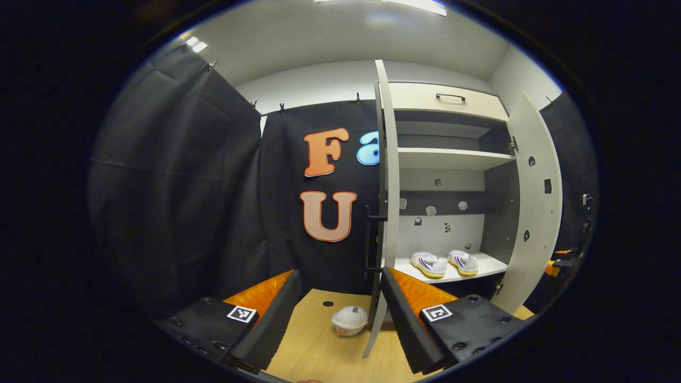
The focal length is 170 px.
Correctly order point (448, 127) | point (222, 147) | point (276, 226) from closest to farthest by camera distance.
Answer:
1. point (448, 127)
2. point (222, 147)
3. point (276, 226)

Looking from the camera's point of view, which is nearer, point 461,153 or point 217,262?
point 461,153

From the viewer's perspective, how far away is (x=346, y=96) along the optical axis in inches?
43.29

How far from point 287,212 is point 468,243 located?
1045 millimetres

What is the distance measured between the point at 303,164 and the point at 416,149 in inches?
27.82

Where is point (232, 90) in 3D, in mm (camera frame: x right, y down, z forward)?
(-631, -682, 668)

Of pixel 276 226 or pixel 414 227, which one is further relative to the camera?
pixel 276 226

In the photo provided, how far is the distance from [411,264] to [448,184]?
16.93 inches

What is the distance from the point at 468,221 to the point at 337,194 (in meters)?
0.712

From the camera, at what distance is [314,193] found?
37.84 inches

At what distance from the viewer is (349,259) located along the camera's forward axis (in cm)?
91.2

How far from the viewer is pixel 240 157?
2.712ft

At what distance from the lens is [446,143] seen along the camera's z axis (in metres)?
0.668

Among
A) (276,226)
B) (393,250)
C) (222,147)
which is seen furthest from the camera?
(276,226)

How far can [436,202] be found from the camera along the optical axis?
67.7 cm

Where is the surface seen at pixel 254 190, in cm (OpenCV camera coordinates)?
(-50.2, -1.8, 90.6)

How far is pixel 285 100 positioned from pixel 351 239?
4.904 ft

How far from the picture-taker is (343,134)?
3.157 ft

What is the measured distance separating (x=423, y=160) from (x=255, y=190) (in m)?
0.886

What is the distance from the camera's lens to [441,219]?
2.202 feet

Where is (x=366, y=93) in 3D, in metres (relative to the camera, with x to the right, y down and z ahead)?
(0.200, -0.845, 1.054)

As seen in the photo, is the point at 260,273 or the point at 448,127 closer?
the point at 448,127

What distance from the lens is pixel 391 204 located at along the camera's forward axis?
232 millimetres
